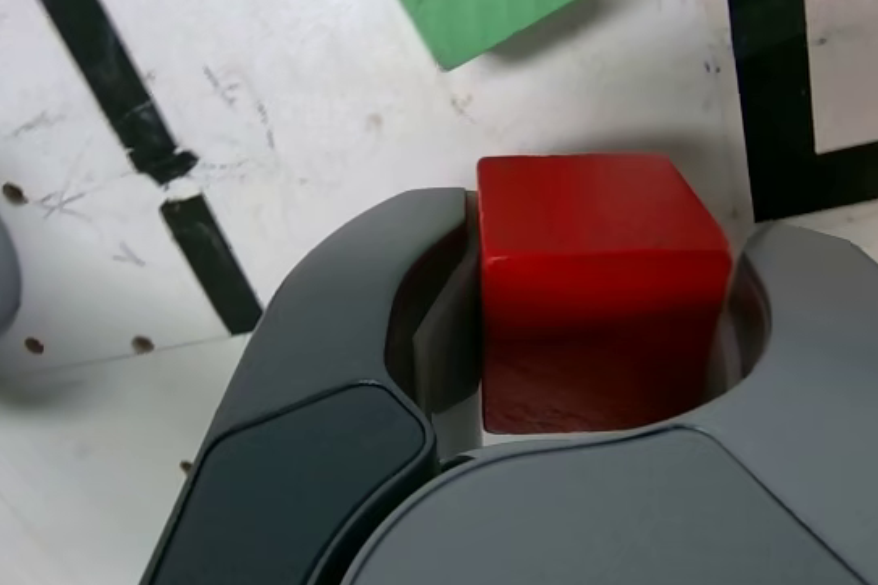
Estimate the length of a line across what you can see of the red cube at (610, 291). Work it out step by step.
Physical size: about 3.6 cm
Opposite edges: (483, 295), (728, 288)
Size in pixels = sqrt((728 - 483)^2 + (295 - 288)^2) = 245 px
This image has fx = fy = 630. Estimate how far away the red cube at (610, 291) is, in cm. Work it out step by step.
Depth = focal length * physical size / size in pixels = 630 * 3.6 / 245 = 9.3 cm
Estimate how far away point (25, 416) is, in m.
0.291
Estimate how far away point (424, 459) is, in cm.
6.7
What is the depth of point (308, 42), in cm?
18.6
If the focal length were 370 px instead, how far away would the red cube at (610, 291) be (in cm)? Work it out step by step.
Depth = focal length * physical size / size in pixels = 370 * 3.6 / 245 = 5.4 cm
